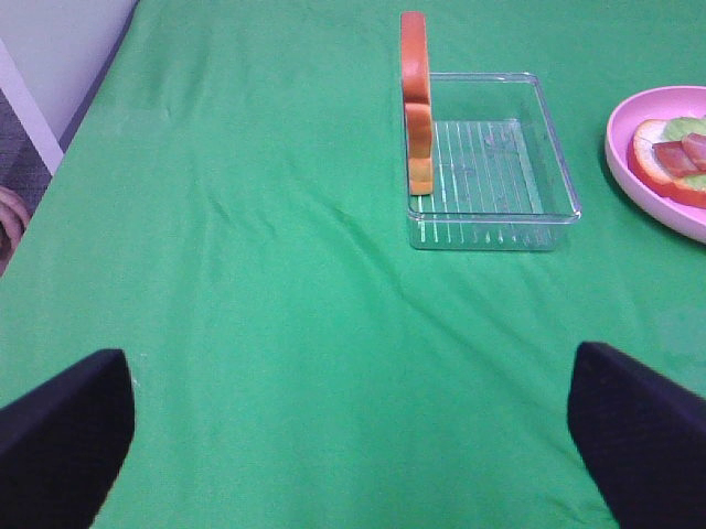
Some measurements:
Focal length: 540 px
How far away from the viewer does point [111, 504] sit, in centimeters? 33.2 centimeters.
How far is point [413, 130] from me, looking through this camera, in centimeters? 44.2 centimeters.
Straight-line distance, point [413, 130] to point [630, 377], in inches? 14.2 inches.
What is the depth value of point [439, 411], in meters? 0.367 meters.
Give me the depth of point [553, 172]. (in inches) 18.7 inches.
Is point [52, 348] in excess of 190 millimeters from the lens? Yes.
